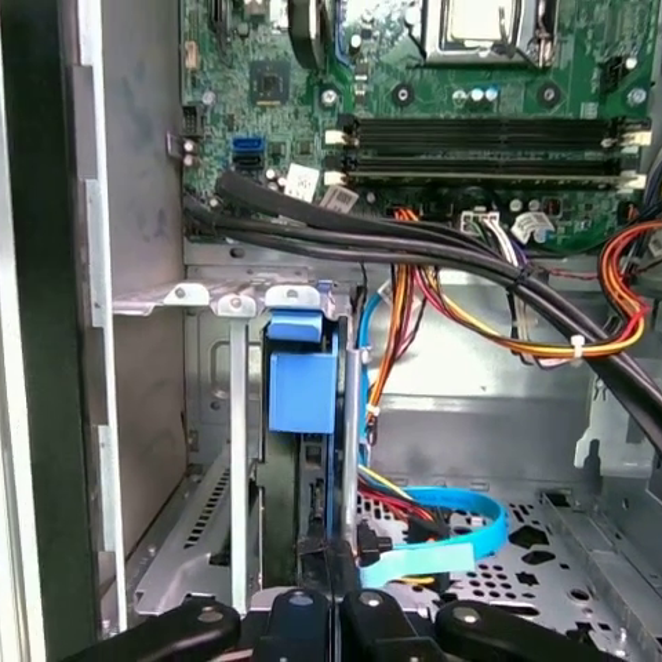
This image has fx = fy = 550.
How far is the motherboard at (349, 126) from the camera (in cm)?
28.0
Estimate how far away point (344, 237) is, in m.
0.233
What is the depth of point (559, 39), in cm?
27.5
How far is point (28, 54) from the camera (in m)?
0.150
